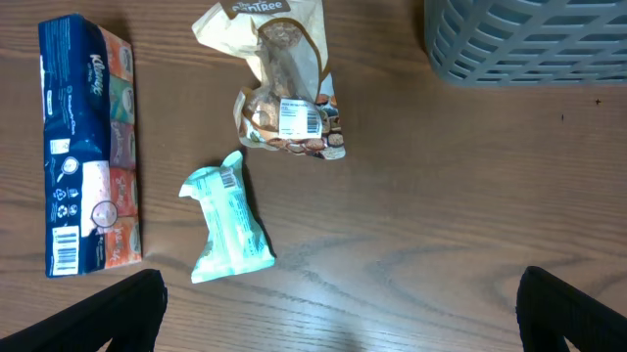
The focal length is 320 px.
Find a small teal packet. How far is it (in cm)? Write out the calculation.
Location: (226, 220)
Endpoints: (204, 168), (235, 273)
Span in pixels = √((235 − 204)² + (273 − 168)²) = 109 px
Physical span ≈ 11.7 cm
Depth = focal length × physical span ÷ span in pixels = 320 × 11.7 ÷ 109 = 34.3 cm
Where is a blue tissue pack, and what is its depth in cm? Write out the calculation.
Location: (88, 147)
Endpoints: (86, 19), (93, 270)
Span in pixels = √((93 − 86)² + (270 − 19)²) = 251 px
Physical span ≈ 25.8 cm
Depth = focal length × physical span ÷ span in pixels = 320 × 25.8 ÷ 251 = 32.9 cm
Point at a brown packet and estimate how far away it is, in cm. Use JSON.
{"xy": [285, 88], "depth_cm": 32.8}
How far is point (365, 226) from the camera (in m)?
0.35
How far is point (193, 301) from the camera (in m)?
0.36
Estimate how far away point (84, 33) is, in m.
0.33
